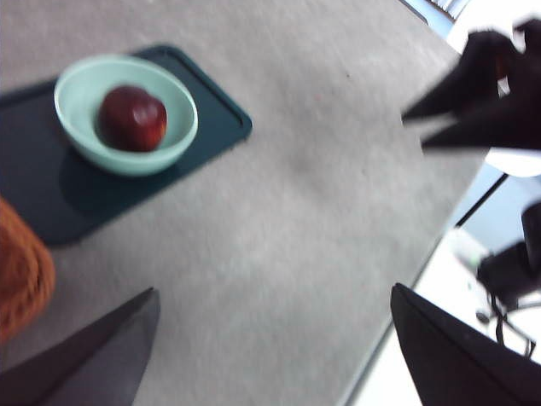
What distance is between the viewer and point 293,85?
0.558 meters

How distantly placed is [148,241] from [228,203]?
9.3 cm

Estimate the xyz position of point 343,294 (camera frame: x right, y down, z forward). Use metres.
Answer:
(0.076, 0.096, 0.402)

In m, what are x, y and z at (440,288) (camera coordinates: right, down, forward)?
(0.201, 0.101, 0.457)

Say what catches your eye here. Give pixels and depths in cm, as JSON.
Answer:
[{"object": "plum", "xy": [133, 118], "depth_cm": 35.3}]

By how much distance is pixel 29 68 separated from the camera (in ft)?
1.338

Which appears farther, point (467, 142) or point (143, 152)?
point (143, 152)

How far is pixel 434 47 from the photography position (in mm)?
801

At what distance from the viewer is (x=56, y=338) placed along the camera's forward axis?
291 mm

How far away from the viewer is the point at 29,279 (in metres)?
0.249

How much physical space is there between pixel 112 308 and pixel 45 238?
3.11 inches

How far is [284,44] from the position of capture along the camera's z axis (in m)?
0.604

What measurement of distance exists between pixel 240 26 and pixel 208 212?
335mm

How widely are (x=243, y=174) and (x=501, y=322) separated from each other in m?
0.354

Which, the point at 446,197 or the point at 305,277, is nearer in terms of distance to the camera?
the point at 305,277

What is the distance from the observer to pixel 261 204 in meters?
0.425

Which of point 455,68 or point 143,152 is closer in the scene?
point 455,68

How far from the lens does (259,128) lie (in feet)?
1.594
